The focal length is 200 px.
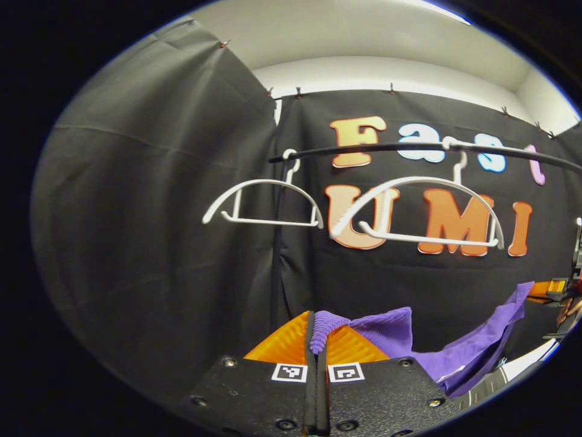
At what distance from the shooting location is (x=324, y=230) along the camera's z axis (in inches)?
35.09

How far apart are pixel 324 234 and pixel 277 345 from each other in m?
0.820

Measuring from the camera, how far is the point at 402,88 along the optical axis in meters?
0.705

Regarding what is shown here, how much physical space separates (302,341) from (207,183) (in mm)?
580

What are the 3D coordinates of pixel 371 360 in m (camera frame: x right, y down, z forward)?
(0.037, 0.082, 0.066)

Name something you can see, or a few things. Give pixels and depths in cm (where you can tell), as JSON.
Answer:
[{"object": "dark rail", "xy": [391, 147], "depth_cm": 28.3}, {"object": "pale ceiling", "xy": [354, 37]}, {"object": "purple garment", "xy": [464, 352]}]

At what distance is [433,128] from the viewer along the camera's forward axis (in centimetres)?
63.9

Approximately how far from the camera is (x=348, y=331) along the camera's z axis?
103mm

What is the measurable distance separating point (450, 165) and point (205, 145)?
0.973 metres

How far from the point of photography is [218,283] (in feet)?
1.960

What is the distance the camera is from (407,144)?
0.263m

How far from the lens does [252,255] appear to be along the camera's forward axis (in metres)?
0.815

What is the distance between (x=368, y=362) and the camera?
0.212 feet

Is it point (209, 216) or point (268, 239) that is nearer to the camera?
point (209, 216)

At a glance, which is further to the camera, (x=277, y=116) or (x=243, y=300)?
(x=277, y=116)

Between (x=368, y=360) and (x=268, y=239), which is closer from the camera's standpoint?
(x=368, y=360)

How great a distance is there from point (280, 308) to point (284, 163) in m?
0.795

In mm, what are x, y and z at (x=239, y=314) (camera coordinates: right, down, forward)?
(-222, 436, 680)
